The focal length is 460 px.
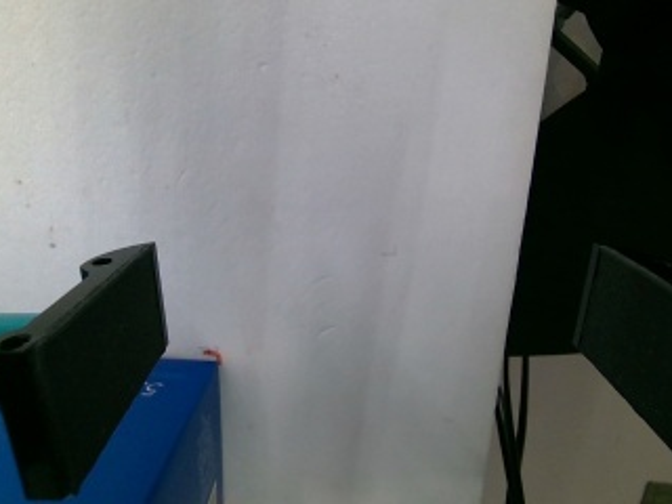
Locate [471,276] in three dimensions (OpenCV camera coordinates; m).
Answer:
(0.065, 0.012, 0.220)

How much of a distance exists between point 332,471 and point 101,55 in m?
0.234

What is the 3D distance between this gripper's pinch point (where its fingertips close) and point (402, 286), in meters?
0.111

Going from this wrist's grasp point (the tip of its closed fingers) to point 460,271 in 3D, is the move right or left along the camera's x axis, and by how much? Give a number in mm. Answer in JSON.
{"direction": "right", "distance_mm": 52}

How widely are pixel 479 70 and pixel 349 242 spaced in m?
0.094

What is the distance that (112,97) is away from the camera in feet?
0.647

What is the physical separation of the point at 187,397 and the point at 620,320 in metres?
0.172

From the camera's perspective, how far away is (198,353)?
0.230m

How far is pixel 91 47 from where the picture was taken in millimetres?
192

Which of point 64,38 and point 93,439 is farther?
point 64,38

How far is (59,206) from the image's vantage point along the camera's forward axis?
21.0 cm

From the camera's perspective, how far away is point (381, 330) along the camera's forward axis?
0.227 metres

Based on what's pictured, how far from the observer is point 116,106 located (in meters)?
0.198

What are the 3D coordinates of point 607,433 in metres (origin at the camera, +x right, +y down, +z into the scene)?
(0.630, 0.422, 1.057)

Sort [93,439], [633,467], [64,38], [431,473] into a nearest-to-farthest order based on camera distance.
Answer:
[93,439] → [64,38] → [431,473] → [633,467]

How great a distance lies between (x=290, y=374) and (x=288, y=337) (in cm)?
2.1

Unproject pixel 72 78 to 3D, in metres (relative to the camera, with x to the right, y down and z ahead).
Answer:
(-0.115, -0.075, 0.195)

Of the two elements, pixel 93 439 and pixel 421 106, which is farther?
pixel 421 106

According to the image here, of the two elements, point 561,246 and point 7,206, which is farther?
point 561,246

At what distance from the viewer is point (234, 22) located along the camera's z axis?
190 mm

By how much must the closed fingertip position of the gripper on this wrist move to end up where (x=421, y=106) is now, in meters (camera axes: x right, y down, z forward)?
(0.029, -0.071, 0.086)

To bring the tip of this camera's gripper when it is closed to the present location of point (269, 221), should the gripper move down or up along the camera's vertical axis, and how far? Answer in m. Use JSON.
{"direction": "up", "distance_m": 0.022}

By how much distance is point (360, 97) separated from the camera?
19.8 centimetres

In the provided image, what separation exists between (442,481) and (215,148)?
0.698 ft

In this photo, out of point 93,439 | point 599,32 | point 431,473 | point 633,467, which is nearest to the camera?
point 93,439

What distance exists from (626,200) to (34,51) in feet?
1.142

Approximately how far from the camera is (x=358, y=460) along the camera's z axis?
9.76 inches
